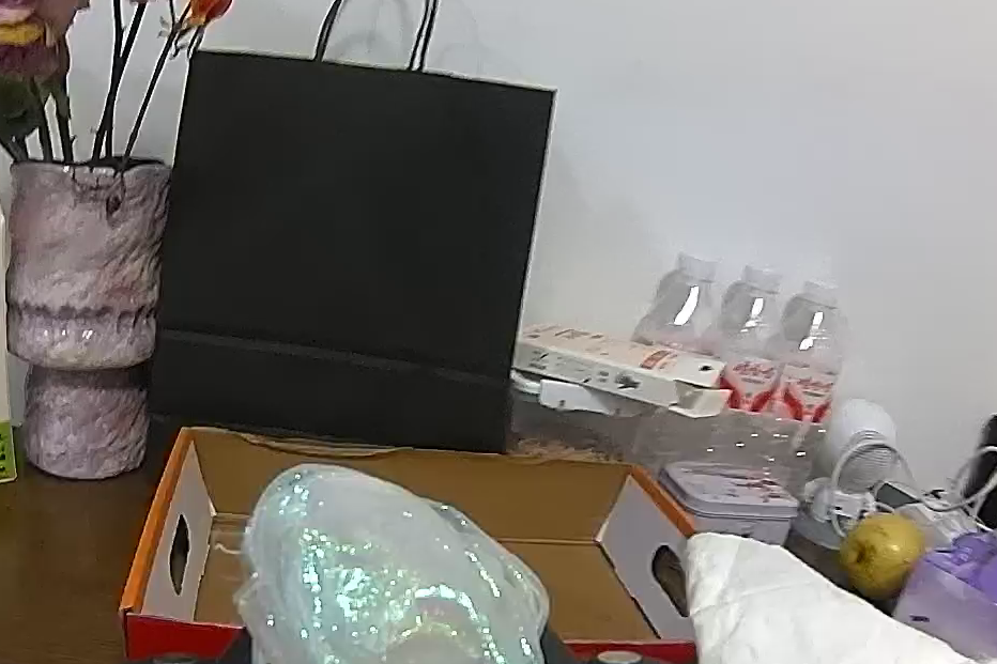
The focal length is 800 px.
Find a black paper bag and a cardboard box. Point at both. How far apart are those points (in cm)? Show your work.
Black paper bag: pixel (352, 215), depth ≈ 51.9 cm
Cardboard box: pixel (649, 374), depth ≈ 52.5 cm
Gap across the image ≈ 22.8 cm
Depth gap = 52.5 - 51.9 = 0.6 cm
Straight-line distance = √(gap across the image² + depth gap²) = √(22.8² + 0.6²) = 22.8 cm
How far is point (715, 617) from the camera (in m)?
0.166
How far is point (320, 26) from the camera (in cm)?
57.1
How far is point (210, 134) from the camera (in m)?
0.503
